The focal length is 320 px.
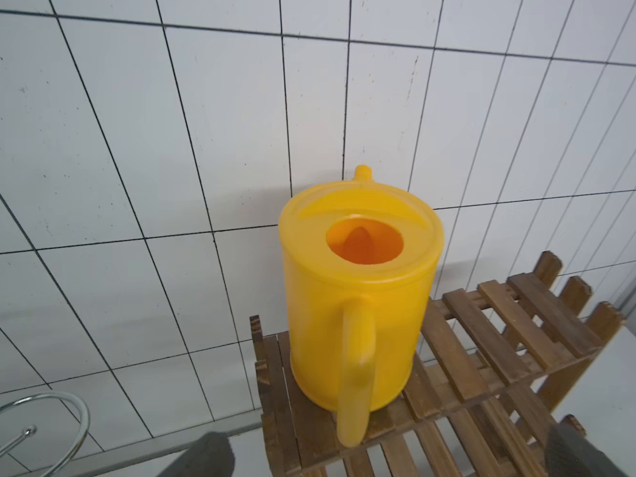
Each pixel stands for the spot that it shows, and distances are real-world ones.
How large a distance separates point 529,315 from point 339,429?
0.212m

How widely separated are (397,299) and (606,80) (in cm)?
38.3

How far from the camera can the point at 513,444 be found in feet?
0.943

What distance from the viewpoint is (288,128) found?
285mm

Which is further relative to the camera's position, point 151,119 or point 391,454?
point 391,454

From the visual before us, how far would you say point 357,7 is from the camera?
24.5 centimetres

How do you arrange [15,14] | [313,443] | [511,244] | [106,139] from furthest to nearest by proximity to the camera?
[511,244], [106,139], [15,14], [313,443]

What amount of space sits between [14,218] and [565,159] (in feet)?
1.838

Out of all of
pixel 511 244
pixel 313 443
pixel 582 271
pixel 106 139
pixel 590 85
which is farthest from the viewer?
pixel 582 271

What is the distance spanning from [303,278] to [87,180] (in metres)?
0.214

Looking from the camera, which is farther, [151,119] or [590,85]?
[590,85]

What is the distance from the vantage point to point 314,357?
188 mm

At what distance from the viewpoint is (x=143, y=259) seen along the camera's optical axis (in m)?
0.332

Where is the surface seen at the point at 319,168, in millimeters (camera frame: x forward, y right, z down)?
(306, 5, -60)

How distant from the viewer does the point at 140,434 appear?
1.557ft

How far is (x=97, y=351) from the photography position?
38.4 cm

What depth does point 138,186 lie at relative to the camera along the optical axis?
0.294 m

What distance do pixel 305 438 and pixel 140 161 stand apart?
230 millimetres

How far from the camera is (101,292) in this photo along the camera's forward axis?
34.6 centimetres

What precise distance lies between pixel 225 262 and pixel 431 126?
0.788ft

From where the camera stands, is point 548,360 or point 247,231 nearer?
point 548,360

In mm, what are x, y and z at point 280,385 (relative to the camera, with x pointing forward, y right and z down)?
(222, -23, 94)

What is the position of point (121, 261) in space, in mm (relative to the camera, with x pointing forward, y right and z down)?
(329, -174, 21)
